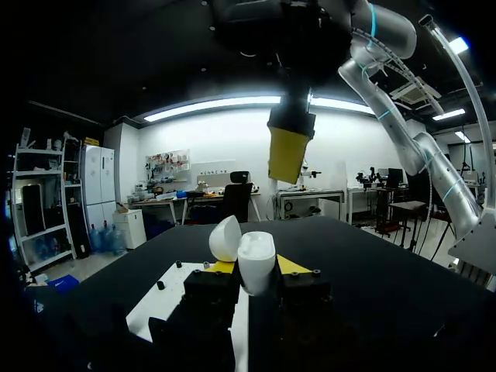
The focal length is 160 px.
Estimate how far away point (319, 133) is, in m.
3.044
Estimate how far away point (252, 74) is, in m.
2.512
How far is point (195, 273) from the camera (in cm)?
8.1
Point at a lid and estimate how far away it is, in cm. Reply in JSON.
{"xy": [225, 239], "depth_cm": 10.7}
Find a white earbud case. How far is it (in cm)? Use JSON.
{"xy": [256, 254], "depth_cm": 10.1}
